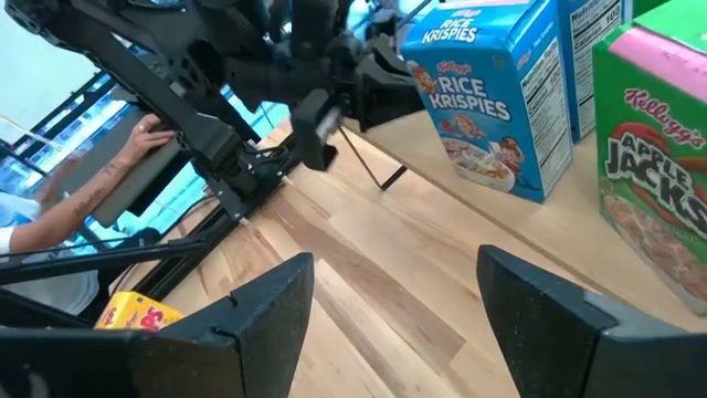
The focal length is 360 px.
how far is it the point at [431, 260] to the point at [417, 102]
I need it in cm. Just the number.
20.9
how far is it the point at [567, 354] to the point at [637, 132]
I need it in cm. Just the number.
12.1
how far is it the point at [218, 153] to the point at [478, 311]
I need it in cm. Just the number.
44.7
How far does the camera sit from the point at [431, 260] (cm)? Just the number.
43.0
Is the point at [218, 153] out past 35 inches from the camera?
no
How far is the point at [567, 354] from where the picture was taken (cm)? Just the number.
6.5
